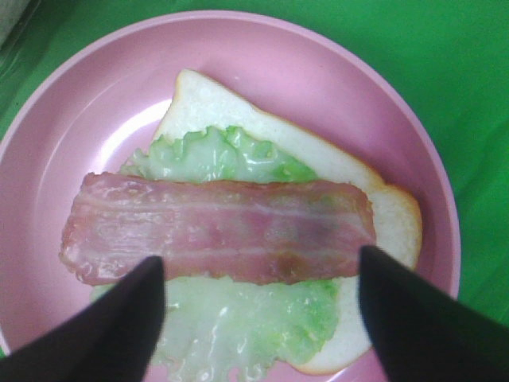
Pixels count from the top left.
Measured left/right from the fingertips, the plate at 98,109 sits 7.3 cm left.
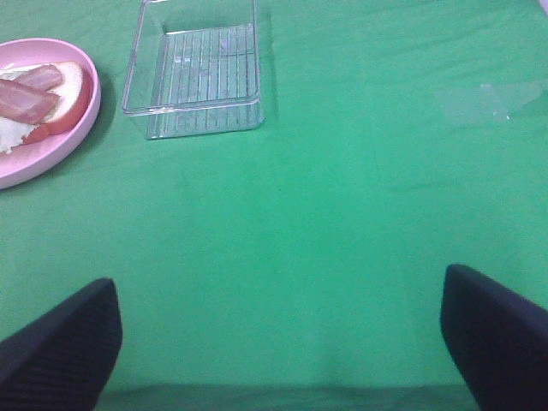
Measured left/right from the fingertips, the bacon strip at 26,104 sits 24.2 cm left.
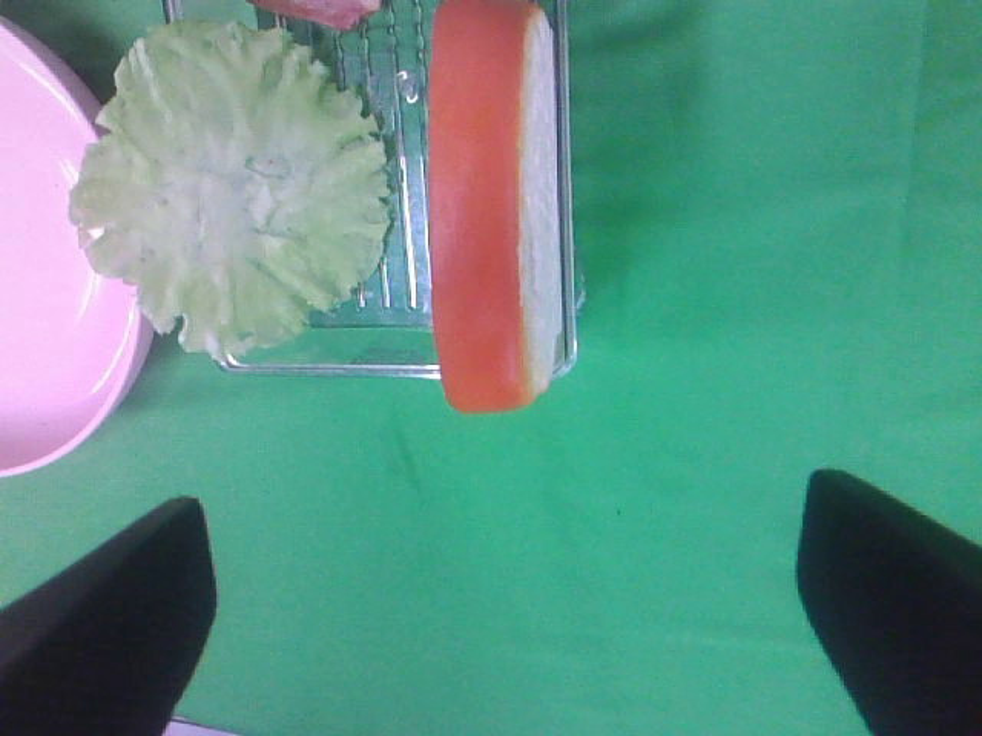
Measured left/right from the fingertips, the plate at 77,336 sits 18.1 cm left.
